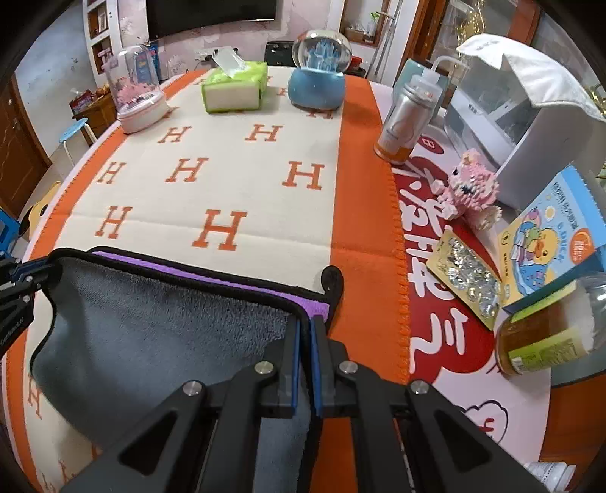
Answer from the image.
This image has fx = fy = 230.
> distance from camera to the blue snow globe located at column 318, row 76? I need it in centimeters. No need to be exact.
28 centimeters
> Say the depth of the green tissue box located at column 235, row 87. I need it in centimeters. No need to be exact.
28 centimeters
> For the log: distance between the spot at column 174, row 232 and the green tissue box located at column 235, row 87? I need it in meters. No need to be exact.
0.26 meters
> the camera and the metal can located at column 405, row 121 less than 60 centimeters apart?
Yep
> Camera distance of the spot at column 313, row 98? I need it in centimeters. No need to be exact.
32 centimeters
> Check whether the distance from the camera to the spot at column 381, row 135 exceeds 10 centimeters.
Yep
